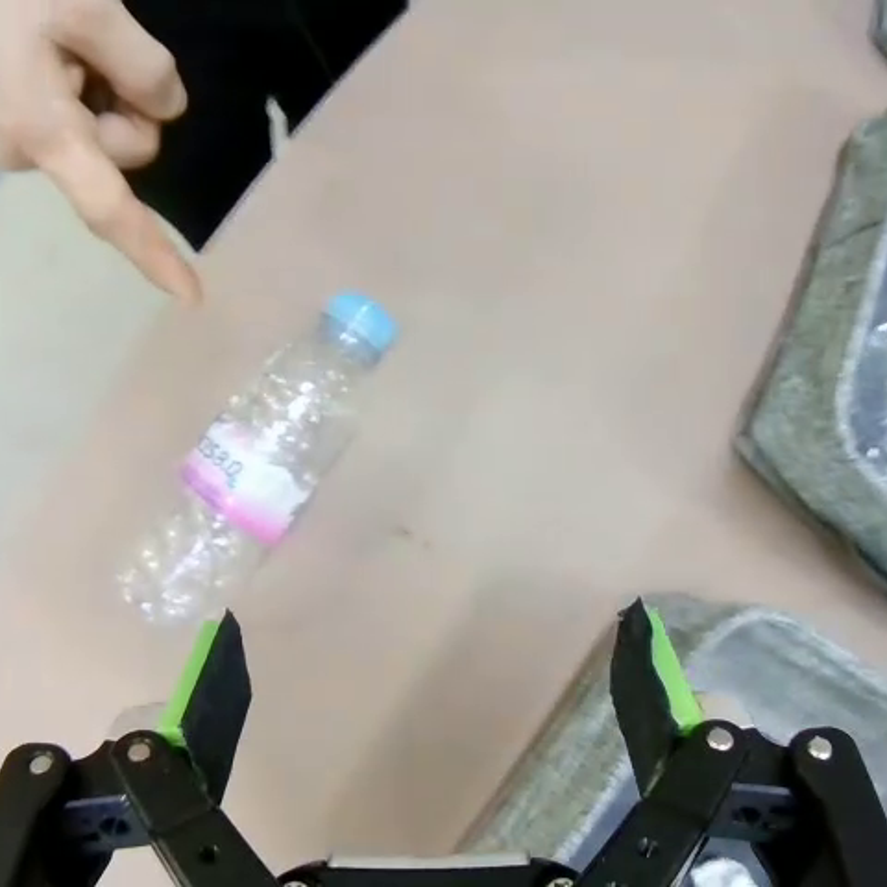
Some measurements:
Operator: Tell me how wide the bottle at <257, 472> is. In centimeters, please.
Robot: 5.4
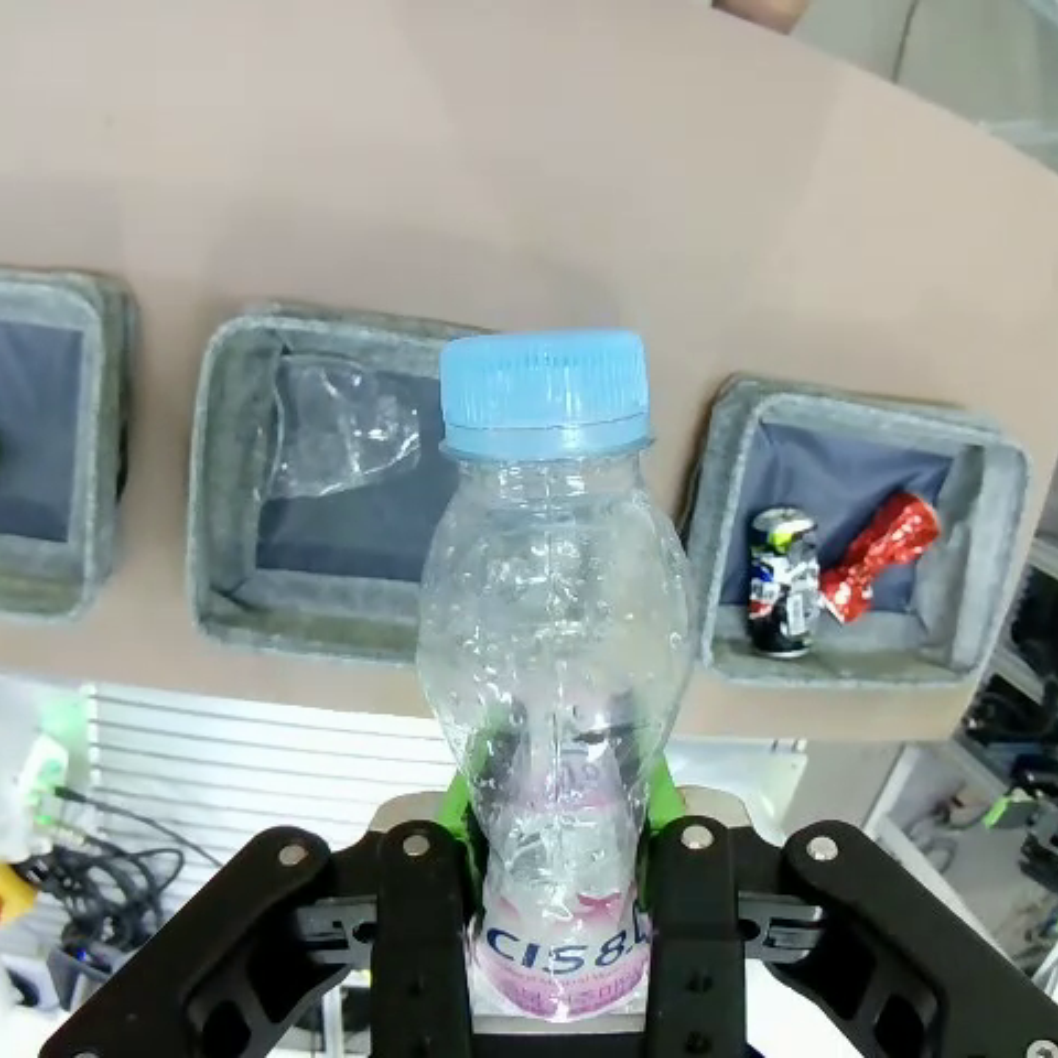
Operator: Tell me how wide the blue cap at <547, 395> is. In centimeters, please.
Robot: 1.6
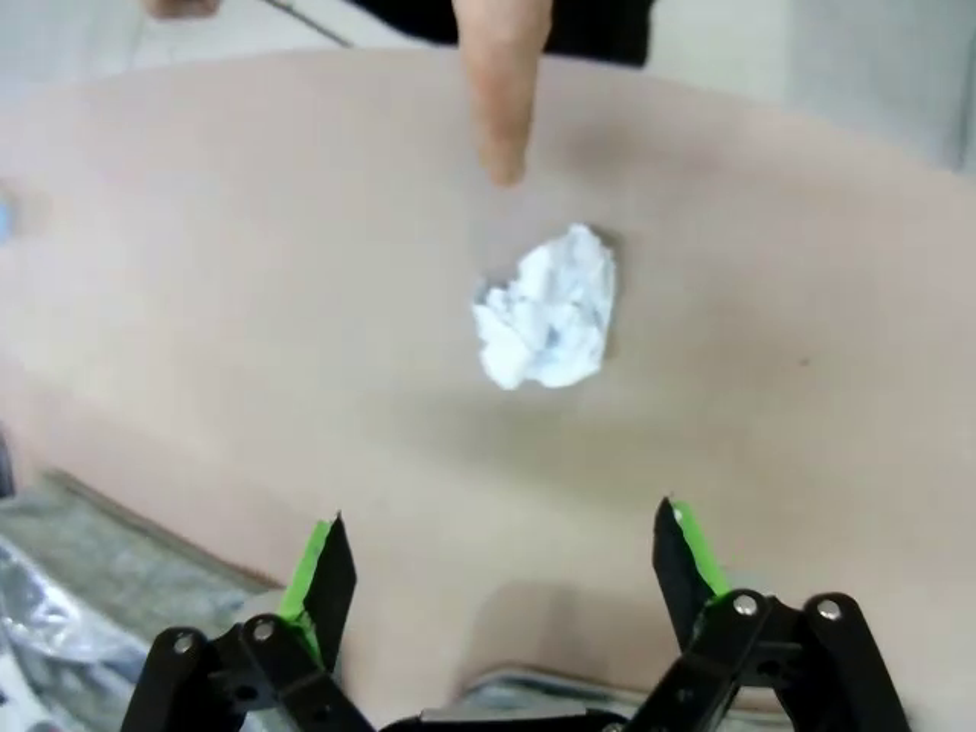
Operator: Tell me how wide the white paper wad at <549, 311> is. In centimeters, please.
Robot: 5.4
